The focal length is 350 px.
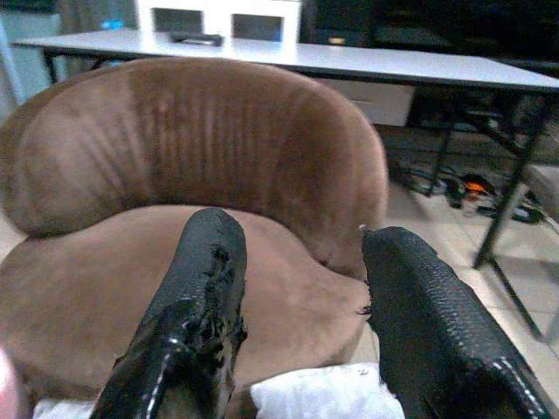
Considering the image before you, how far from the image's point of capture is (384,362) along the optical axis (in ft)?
0.281

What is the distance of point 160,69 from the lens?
3.012 ft

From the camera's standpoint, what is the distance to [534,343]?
1.109 m

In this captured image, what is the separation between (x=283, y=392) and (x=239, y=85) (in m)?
0.705

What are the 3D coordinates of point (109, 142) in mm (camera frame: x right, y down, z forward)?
(-408, -154, 861)

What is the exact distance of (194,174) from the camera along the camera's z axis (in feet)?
3.050

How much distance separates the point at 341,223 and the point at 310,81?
15.92 inches

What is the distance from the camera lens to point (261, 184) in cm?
91.6

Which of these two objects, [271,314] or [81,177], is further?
[81,177]

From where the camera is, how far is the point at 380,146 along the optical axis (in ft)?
2.507

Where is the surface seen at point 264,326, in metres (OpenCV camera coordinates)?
(-0.024, 0.205, 0.607)

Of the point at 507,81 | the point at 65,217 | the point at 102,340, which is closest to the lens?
the point at 102,340

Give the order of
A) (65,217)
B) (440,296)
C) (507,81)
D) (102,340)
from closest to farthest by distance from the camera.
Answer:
1. (440,296)
2. (102,340)
3. (65,217)
4. (507,81)

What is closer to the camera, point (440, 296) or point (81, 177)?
point (440, 296)

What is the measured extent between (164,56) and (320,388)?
0.943 meters

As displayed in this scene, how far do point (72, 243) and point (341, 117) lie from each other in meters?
0.655

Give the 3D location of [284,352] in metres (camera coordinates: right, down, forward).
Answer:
(0.010, 0.239, 0.581)

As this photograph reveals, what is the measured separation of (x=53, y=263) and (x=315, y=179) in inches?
22.02

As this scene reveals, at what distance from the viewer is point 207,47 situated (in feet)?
4.118

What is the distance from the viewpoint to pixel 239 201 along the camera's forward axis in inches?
37.34

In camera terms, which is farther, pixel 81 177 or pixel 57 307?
pixel 81 177

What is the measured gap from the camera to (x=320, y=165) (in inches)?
30.39

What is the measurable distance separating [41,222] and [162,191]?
11.00 inches
